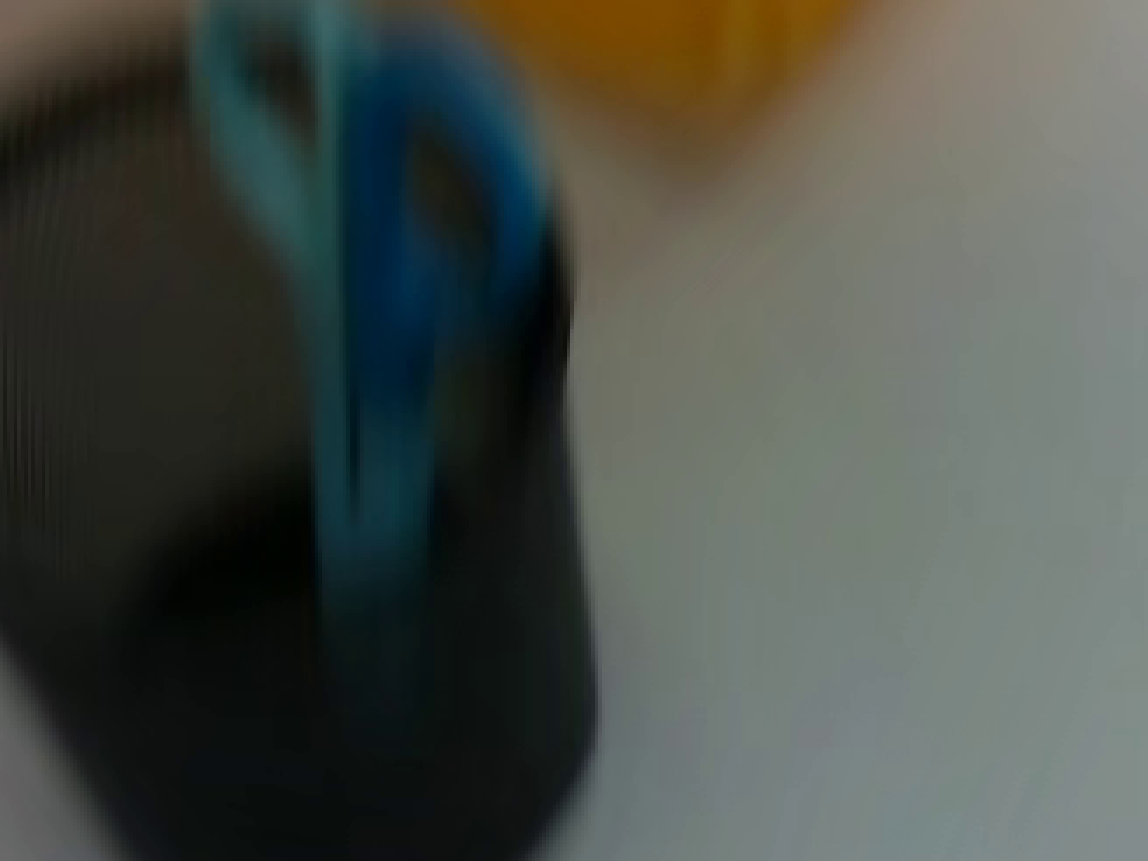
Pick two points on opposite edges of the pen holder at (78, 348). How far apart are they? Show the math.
Physical span ≈ 12.7 cm
Edge pixels: (45, 85), (533, 845)
Span in pixels = sqrt((533 - 45)^2 + (845 - 85)^2) = 903 px
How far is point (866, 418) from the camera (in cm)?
35.8
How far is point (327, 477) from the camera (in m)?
0.247
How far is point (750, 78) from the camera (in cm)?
36.7
